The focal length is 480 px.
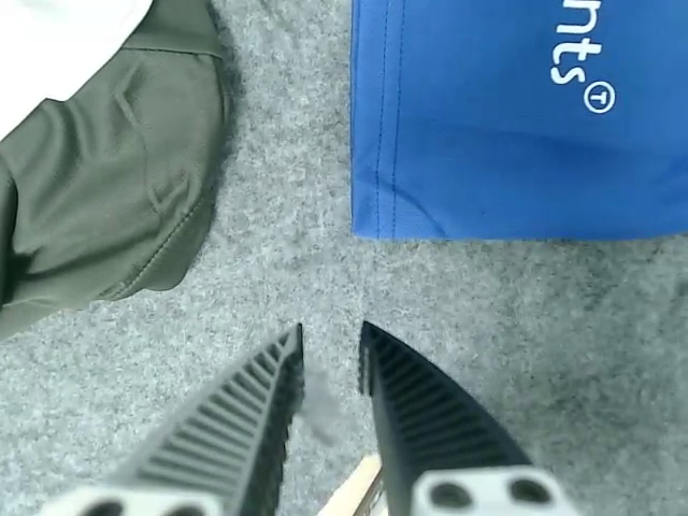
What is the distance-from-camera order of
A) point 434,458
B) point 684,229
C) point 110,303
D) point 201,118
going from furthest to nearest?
1. point 110,303
2. point 684,229
3. point 201,118
4. point 434,458

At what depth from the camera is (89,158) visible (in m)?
0.18

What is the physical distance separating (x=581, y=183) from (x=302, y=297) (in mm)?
128

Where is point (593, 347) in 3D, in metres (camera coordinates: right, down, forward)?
(0.114, 0.040, 0.221)

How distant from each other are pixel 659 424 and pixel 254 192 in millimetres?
217

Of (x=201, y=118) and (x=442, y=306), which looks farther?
(x=442, y=306)

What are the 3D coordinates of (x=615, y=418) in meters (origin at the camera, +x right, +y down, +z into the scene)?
(0.129, 0.075, 0.229)

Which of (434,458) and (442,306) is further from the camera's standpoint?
(442,306)

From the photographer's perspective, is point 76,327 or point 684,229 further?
point 76,327

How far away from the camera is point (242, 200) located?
0.21 meters

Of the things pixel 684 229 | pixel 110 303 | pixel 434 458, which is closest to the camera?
pixel 434 458

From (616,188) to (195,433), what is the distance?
7.53 inches

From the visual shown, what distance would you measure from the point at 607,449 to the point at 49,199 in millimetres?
267

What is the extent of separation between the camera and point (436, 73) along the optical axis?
7.68 inches

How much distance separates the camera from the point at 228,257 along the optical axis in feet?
0.72

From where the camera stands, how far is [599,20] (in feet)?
0.62

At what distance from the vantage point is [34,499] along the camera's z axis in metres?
0.26

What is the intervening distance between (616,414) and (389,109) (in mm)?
176

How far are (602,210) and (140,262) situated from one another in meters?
0.19

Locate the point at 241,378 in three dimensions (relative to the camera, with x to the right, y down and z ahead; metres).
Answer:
(-0.022, 0.026, 0.104)

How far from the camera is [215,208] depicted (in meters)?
0.21

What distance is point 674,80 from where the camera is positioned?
0.631 ft

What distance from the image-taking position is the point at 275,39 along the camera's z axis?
7.75 inches
